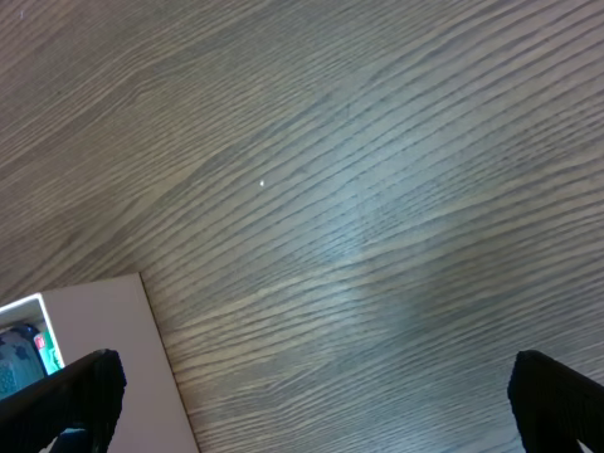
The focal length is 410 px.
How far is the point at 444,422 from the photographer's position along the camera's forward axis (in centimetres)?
30.1

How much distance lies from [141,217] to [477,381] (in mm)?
305

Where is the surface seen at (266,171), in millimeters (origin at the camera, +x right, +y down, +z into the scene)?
(-29, -45, 334)

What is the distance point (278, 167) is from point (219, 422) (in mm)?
221

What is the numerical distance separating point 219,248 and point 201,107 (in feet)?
0.40

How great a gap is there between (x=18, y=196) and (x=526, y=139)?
45.3 cm

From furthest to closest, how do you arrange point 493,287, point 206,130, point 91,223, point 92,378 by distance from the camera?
point 91,223, point 206,130, point 493,287, point 92,378

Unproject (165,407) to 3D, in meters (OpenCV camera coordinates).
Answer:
(-0.111, 0.147, 0.335)

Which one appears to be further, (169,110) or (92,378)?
(169,110)

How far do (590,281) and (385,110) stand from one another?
188mm

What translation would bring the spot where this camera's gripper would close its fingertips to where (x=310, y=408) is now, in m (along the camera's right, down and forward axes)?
(0.005, 0.112, 0.233)

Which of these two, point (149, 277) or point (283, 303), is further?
point (149, 277)

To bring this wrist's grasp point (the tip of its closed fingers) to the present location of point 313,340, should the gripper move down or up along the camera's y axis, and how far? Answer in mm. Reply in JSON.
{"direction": "down", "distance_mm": 56}

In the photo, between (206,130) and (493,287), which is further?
(206,130)

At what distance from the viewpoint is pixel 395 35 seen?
1.001 feet

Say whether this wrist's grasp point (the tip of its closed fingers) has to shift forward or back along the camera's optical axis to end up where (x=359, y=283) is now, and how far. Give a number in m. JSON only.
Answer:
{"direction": "forward", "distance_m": 0.221}

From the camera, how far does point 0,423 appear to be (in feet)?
0.20

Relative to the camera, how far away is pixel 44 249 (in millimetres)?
394

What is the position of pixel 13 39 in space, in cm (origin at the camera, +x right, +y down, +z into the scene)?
(-28.3, -18.3, 40.1)

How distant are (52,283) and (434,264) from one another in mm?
350

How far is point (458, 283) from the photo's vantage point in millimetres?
297

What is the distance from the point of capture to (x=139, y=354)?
1.074 feet

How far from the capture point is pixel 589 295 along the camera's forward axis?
275 mm

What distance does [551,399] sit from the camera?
3.06 inches

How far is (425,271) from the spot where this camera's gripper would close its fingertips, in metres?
0.23

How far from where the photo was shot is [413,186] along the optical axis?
30.4cm

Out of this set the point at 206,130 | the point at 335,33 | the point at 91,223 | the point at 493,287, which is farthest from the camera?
the point at 91,223
